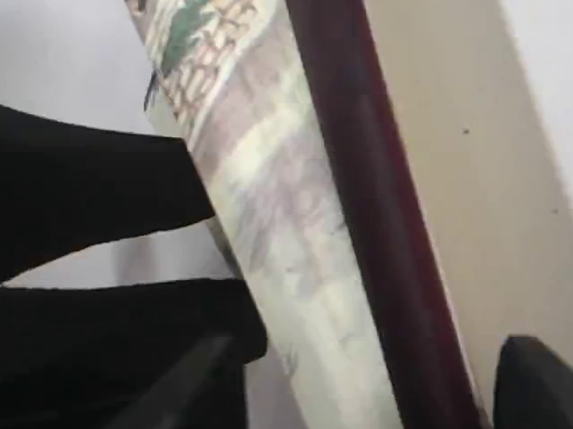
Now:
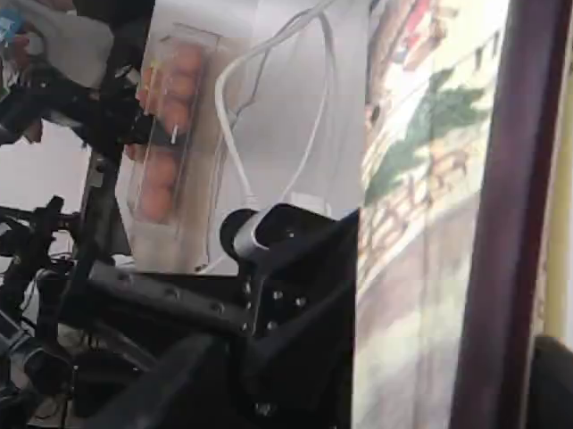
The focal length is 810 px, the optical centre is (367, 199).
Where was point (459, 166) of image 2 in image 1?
moved
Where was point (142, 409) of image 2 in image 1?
on the gripper
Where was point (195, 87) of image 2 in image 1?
out of view
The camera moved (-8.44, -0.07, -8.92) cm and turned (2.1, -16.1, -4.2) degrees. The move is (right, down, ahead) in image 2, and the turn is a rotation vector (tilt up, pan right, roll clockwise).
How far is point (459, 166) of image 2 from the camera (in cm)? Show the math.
In image 1: it moved, so can't triangulate
Depth ~ 10.2 cm
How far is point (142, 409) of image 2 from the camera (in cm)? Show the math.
In image 1: it moves with the camera, so can't triangulate
Depth ~ 9.2 cm
